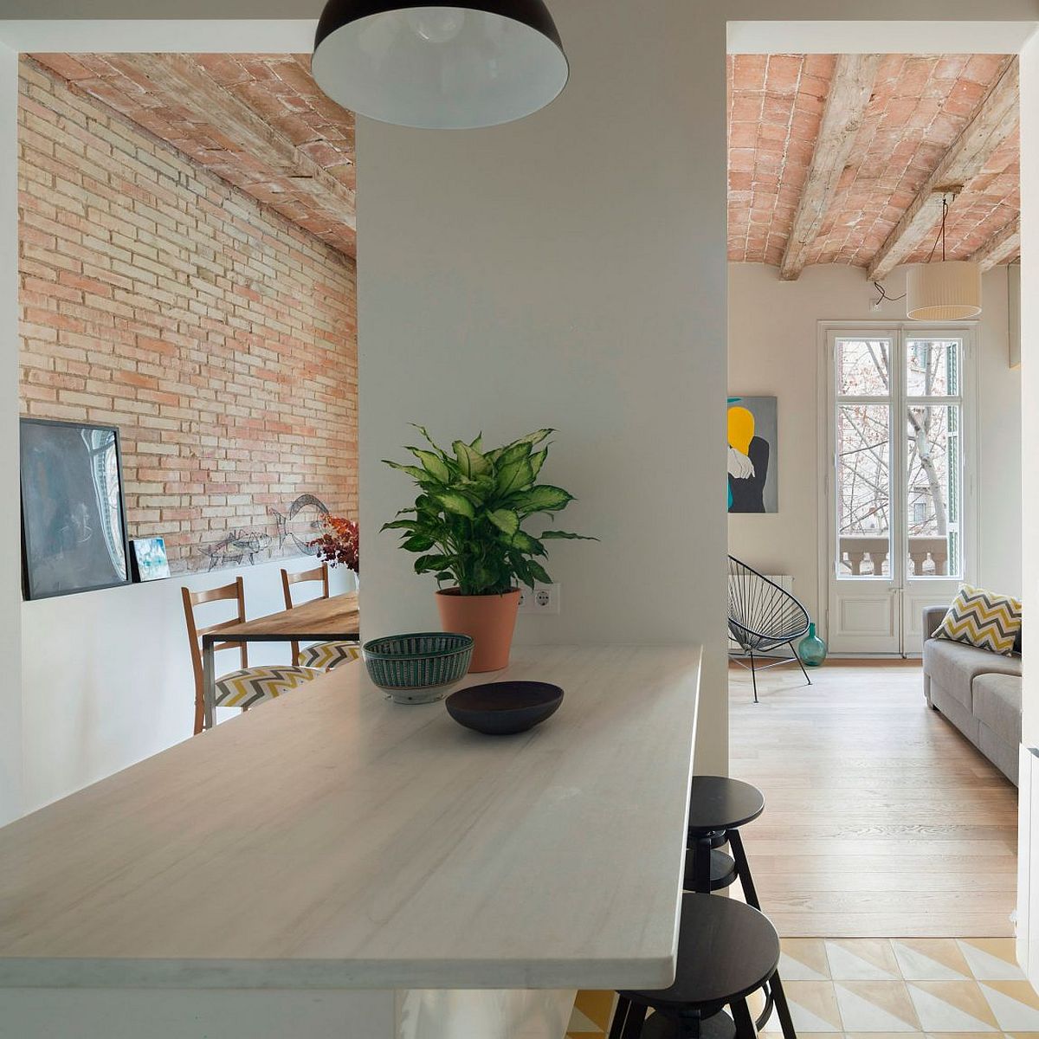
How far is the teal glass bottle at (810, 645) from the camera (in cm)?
626.2
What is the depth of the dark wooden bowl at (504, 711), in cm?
137.0
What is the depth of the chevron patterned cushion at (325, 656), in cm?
377.7
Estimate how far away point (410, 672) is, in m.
1.539
